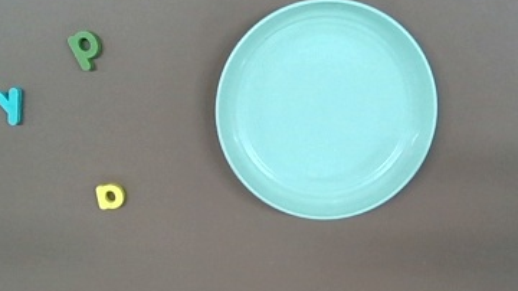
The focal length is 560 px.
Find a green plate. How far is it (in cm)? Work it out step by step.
Position in the image: (327, 108)
Endpoints: (216, 109), (438, 109)
Size in pixels = 438 - 216 = 222 px
Real size ~ 19.8 cm
Depth = focal length * real size / size in pixels = 560 * 19.8 / 222 = 49.9 cm
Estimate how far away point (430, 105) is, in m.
0.497
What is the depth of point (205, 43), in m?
0.504
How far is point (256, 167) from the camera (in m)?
0.525
